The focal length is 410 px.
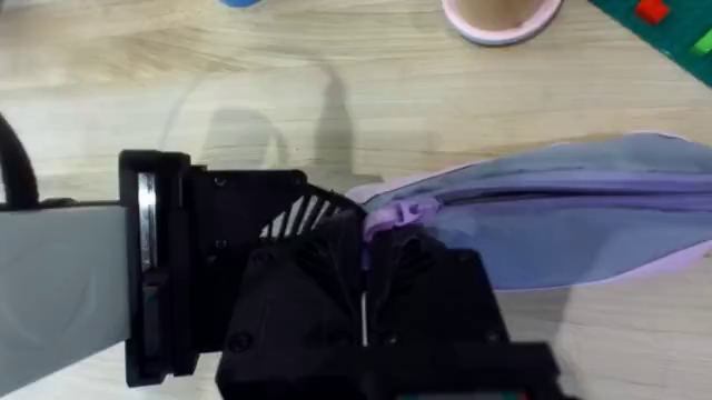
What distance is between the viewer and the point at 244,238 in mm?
186

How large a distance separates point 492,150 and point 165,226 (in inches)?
8.21

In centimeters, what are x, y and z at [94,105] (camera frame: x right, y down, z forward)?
(-25.6, -8.6, 38.9)

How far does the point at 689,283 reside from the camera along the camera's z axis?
239mm

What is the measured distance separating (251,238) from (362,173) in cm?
13.2

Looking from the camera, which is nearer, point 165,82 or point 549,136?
point 549,136

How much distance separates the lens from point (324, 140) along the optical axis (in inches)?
12.45

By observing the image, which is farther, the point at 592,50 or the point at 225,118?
the point at 225,118

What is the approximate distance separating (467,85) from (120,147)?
311 millimetres

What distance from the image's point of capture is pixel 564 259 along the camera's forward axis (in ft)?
0.796

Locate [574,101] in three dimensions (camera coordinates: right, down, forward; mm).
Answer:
(140, -61, 267)

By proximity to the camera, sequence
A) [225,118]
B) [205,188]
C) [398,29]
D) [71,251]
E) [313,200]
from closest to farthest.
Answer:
[71,251], [205,188], [313,200], [398,29], [225,118]

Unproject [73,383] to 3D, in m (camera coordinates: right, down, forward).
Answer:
(-0.257, 0.170, 0.363)

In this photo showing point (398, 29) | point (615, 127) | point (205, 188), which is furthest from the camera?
point (398, 29)

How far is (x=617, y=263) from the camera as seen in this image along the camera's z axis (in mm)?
241

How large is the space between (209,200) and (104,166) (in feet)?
0.857

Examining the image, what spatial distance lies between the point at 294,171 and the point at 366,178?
113mm

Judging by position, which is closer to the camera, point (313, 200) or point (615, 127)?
point (313, 200)

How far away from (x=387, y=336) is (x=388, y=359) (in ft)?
0.056

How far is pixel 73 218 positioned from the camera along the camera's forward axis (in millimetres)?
141

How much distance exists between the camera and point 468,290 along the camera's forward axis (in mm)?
131

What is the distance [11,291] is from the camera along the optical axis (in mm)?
121

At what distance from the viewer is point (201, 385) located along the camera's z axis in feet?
1.069
